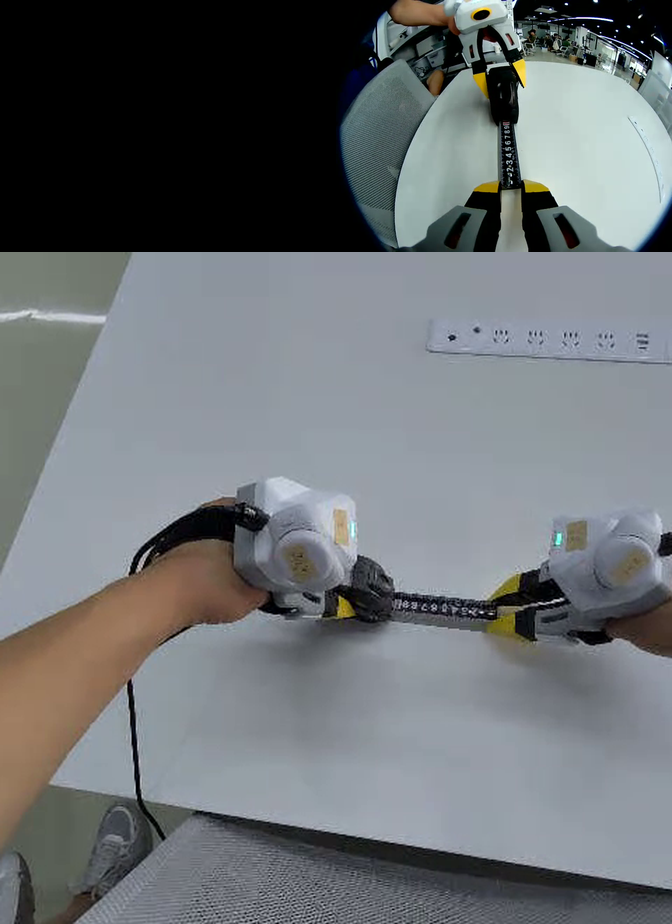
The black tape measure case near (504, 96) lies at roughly 159 mm from the camera.
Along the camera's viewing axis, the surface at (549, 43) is 3987 mm out.
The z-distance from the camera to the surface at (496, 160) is 146 mm.
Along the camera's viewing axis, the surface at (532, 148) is 155 mm out.
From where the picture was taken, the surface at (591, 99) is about 232 mm away.
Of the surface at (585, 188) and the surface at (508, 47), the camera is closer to the surface at (585, 188).
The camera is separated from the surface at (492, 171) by 136 mm.
